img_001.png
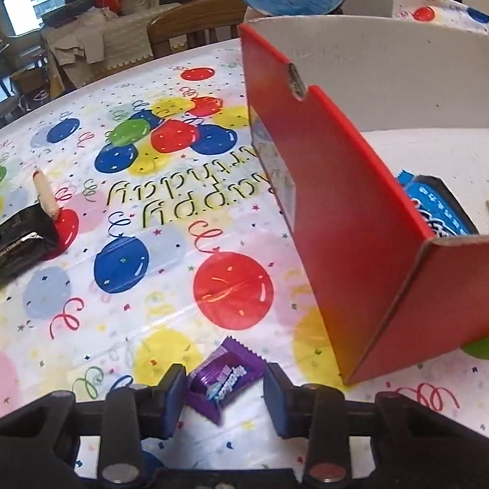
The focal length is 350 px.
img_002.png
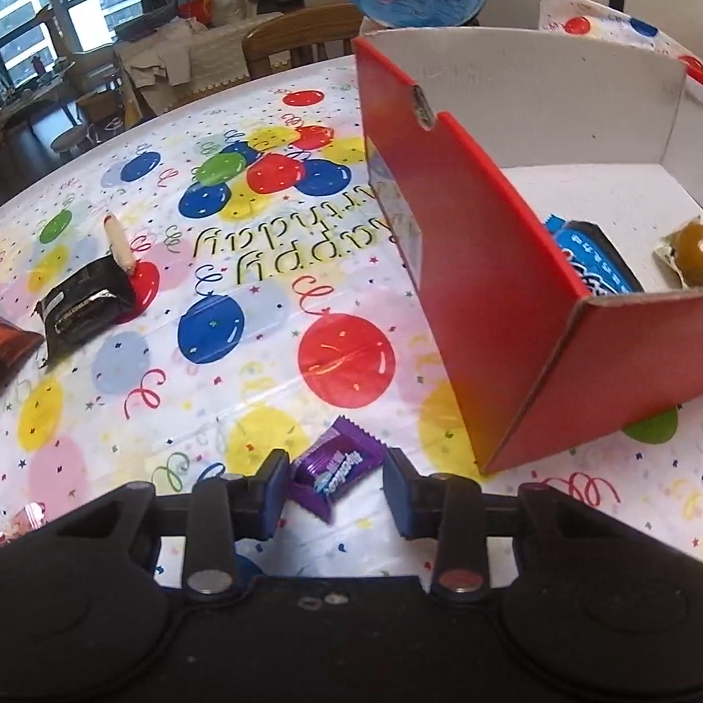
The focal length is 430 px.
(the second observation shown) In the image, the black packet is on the left.
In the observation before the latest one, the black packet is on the left.
